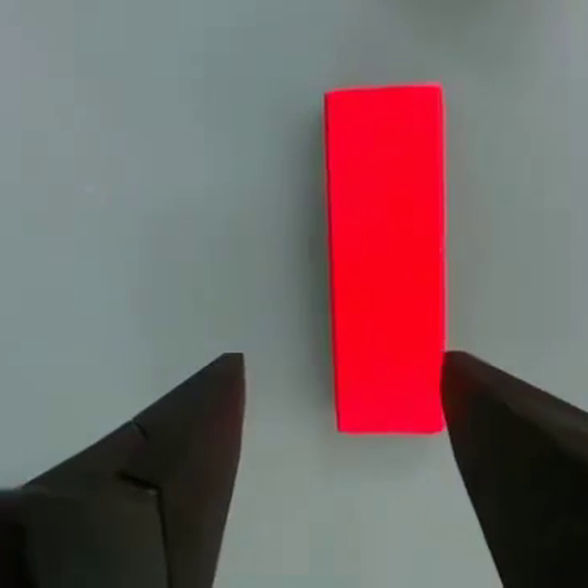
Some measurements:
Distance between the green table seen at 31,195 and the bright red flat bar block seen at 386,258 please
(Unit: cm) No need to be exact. It comes to 11 centimeters.
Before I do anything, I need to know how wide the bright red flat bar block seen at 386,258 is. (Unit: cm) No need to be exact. The bright red flat bar block seen at 386,258: about 3 centimeters.
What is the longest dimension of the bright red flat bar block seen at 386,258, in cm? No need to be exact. 9 centimeters, roughly.
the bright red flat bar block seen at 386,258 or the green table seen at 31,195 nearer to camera The bright red flat bar block is closer to the camera.
